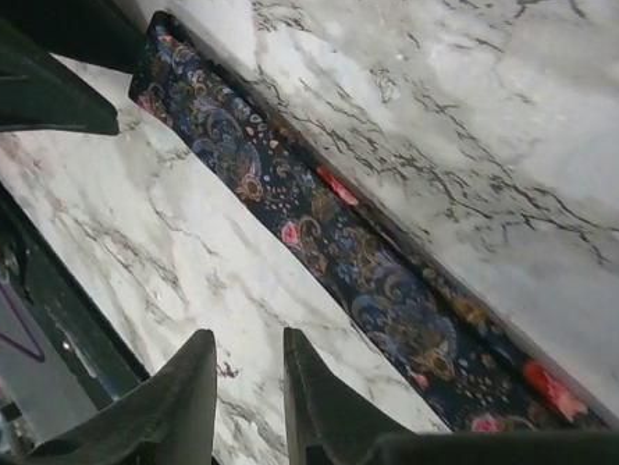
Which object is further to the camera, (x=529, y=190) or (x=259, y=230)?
(x=259, y=230)

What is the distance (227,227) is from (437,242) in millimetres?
106

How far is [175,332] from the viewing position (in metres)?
0.318

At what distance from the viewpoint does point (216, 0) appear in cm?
19.6

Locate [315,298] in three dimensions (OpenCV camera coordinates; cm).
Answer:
(0.2, 2.6, 21.5)

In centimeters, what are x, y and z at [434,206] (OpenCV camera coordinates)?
(3.6, -0.7, 16.2)

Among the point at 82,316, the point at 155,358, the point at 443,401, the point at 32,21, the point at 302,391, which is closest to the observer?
the point at 302,391

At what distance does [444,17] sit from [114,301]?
0.304 metres

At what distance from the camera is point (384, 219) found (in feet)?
0.577

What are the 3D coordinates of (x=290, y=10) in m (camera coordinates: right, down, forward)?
(-0.006, -0.069, 0.175)

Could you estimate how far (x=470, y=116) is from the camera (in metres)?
0.145

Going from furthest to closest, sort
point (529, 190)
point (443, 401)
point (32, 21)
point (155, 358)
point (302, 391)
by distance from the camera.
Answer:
point (155, 358) → point (32, 21) → point (443, 401) → point (529, 190) → point (302, 391)

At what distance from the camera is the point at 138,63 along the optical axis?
21.7 centimetres

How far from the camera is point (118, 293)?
0.360 m

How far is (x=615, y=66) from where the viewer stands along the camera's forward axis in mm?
120

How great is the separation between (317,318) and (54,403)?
0.539 metres

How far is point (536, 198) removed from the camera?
0.141 meters

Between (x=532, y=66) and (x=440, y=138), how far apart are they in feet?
0.099

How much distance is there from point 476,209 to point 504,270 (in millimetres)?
19

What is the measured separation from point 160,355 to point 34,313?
10.50 inches

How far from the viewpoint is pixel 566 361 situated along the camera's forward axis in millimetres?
149

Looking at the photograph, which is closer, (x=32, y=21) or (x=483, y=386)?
(x=483, y=386)

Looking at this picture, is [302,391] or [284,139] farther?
[284,139]
